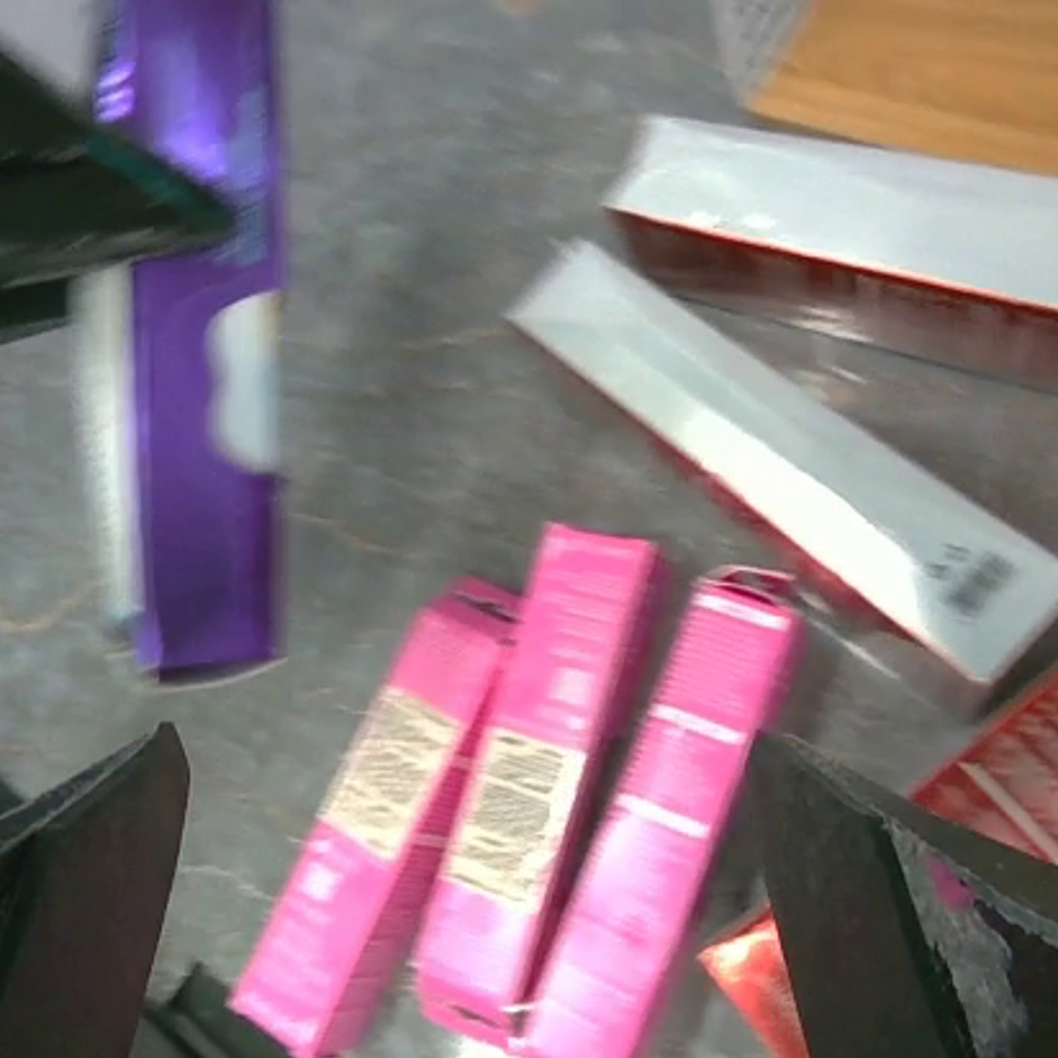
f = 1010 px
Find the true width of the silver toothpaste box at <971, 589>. Best guess: 3.8 cm.
